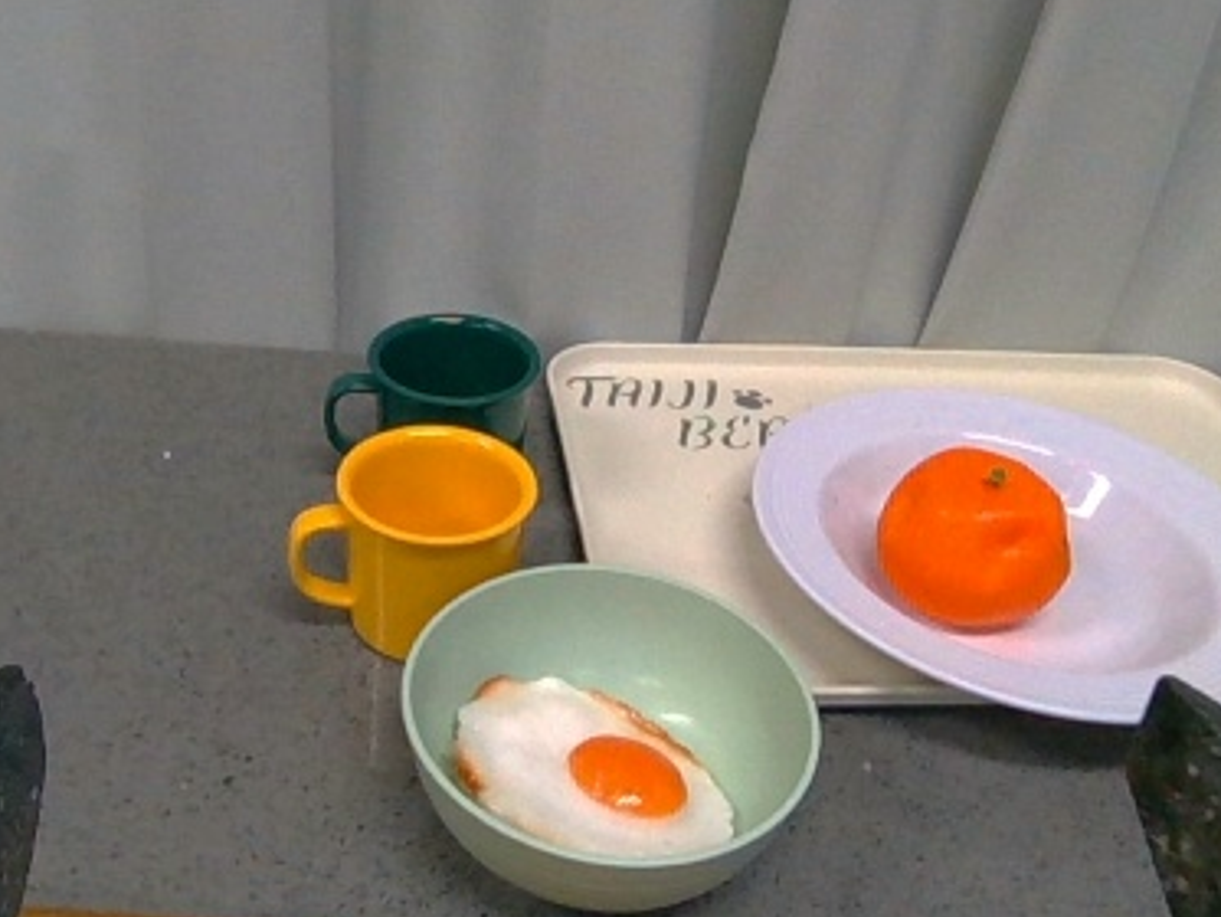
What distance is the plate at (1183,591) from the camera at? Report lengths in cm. 56.7 centimeters
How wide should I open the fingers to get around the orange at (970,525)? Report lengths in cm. 7.4 centimeters
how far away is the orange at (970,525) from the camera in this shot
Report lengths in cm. 51.5 centimeters
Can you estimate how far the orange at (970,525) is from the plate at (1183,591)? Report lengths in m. 0.129 meters
